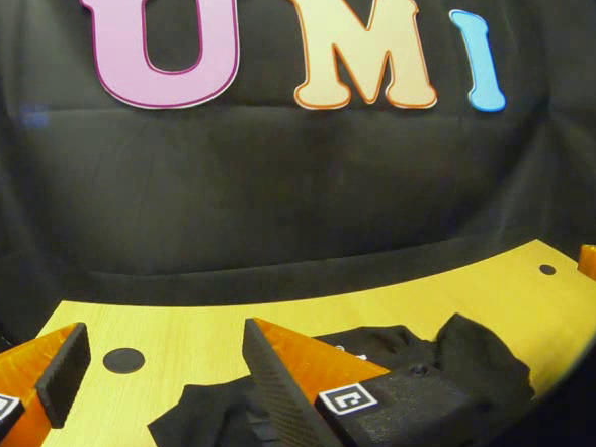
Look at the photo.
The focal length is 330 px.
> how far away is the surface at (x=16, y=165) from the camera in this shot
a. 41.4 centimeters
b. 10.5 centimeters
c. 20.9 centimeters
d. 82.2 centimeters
a. 41.4 centimeters
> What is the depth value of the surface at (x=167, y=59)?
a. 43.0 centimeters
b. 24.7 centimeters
a. 43.0 centimeters
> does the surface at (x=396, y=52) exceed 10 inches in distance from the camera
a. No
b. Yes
b. Yes
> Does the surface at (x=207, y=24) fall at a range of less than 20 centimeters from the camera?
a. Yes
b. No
b. No
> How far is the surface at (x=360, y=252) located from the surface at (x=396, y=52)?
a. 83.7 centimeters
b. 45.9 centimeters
b. 45.9 centimeters
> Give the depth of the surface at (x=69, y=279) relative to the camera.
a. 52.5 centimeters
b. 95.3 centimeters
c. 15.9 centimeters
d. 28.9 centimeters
a. 52.5 centimeters
